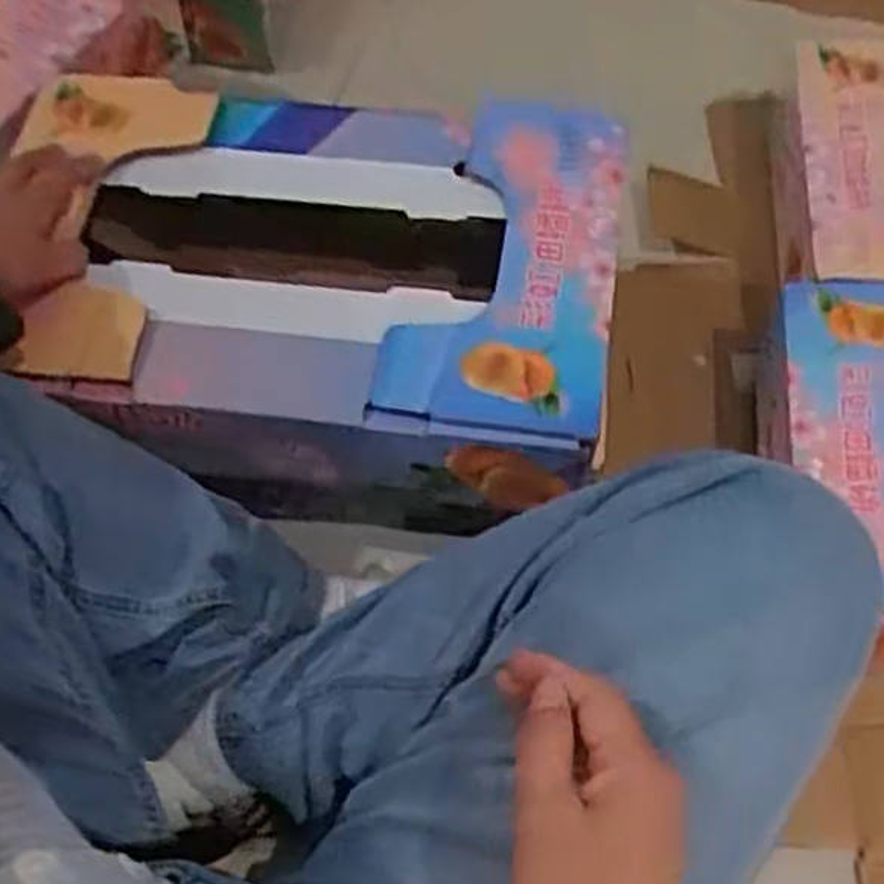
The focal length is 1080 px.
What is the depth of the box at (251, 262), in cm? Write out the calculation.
Edge pixels: (30, 317), (611, 317)
Actual span ~ 37.1 cm
Apparent span = 611 - 30 = 581 px
Depth = focal length * actual span / apparent span = 1080 * 37.1 / 581 = 69.0 cm
